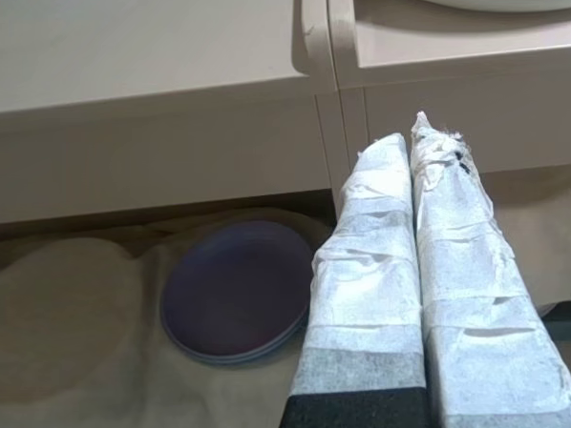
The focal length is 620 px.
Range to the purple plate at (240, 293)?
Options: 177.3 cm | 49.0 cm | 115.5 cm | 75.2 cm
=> 75.2 cm
